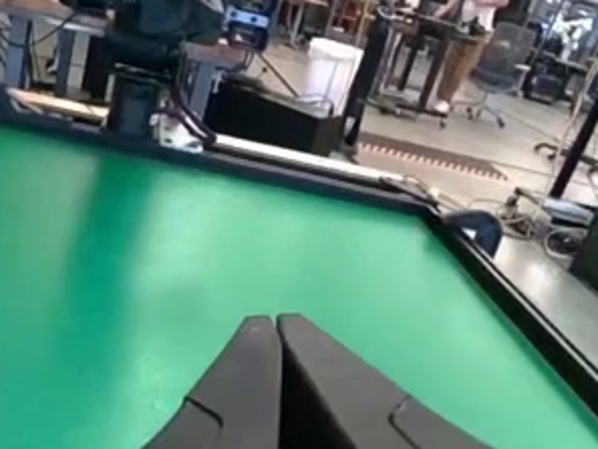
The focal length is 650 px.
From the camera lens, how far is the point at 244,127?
9.000 feet

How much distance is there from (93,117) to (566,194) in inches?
160.26

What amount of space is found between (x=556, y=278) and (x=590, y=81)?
3.853 ft

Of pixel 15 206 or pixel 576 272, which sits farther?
pixel 576 272

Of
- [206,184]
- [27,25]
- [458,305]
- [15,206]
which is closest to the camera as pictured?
[15,206]

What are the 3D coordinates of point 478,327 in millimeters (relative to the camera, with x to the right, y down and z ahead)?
(144, 85, 564)

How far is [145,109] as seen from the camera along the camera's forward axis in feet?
2.343

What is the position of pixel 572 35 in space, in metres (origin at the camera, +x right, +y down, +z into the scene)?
(1.855, -1.304, 4.840)

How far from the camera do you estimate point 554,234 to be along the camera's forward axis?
12.748ft

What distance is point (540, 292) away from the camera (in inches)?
125.37

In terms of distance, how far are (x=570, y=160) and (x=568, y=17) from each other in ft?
4.113

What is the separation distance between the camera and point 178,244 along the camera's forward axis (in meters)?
0.536

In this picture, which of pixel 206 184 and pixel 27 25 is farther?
pixel 27 25

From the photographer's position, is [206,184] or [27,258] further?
[206,184]

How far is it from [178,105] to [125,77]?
0.077m

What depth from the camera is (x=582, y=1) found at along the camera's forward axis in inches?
188.01

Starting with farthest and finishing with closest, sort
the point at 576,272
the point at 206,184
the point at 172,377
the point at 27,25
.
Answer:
the point at 576,272, the point at 27,25, the point at 206,184, the point at 172,377

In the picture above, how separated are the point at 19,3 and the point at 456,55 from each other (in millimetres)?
3692

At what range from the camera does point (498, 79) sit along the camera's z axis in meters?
4.959

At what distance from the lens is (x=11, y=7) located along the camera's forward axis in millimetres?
1836

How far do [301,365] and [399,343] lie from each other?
16.57 inches

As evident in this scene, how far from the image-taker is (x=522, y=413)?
1.493 feet

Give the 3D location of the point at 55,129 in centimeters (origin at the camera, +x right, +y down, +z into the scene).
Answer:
(-27.1, -10.6, 69.4)
